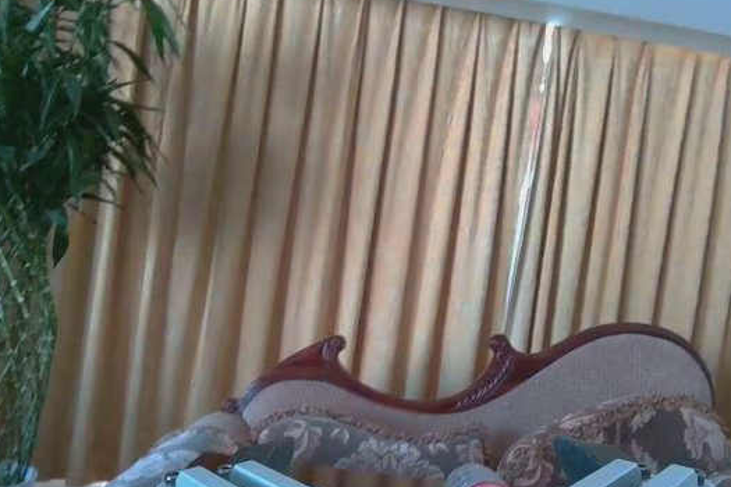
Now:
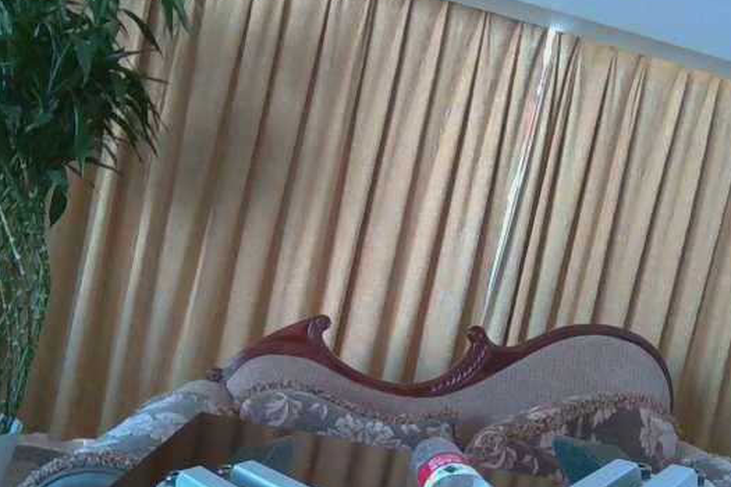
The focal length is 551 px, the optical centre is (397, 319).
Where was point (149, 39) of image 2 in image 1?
[142, 70]
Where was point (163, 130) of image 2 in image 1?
[162, 159]
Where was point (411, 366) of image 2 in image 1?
[433, 382]
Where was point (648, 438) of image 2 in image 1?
[693, 440]
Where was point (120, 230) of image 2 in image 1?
[126, 265]
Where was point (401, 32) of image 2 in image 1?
[396, 41]
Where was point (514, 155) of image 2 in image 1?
[522, 155]
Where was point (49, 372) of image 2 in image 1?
[64, 415]
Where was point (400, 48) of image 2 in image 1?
[396, 57]
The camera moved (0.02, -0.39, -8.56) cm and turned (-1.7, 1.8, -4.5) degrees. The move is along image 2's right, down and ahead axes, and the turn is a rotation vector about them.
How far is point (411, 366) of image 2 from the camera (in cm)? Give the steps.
Same point in image 1: (433, 382)
Lens distortion: small
Corrected for the turn = (433, 382) rotated by (1.7, -1.8, 4.5) degrees = (411, 367)
Shift in y = 367 - 366 = 1 px, too small to triangulate
Estimated depth ≈ 255.0 cm
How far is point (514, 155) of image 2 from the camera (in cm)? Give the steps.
Same point in image 1: (522, 155)
Lens distortion: small
Corrected for the turn = (522, 155) rotated by (1.7, -1.8, 4.5) degrees = (518, 148)
Shift in y = 148 - 155 = -7 px, too small to triangulate
Estimated depth ≈ 250.2 cm
